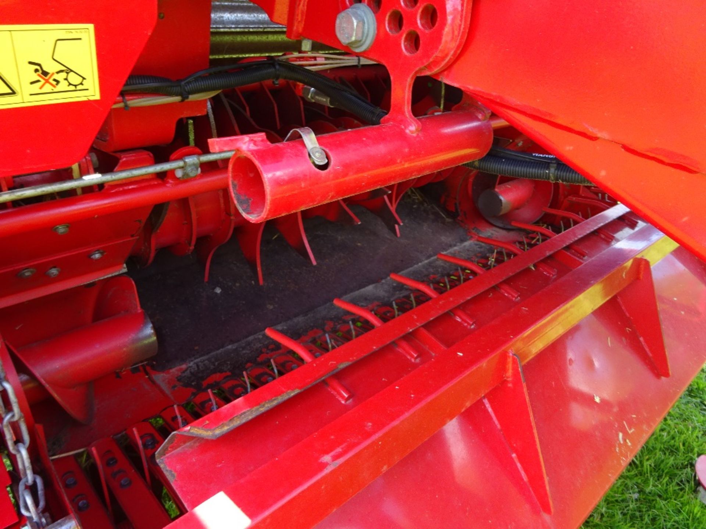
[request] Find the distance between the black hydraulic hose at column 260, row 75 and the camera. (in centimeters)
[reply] about 135.0 cm
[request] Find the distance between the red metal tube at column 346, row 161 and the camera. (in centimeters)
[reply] about 91.2 cm
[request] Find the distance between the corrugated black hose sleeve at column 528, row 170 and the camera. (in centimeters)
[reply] about 138.6 cm
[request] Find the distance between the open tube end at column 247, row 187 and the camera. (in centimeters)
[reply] about 89.8 cm
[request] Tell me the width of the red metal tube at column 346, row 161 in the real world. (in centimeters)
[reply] about 8.4 cm
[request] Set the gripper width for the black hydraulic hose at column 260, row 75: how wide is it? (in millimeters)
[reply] about 38 mm
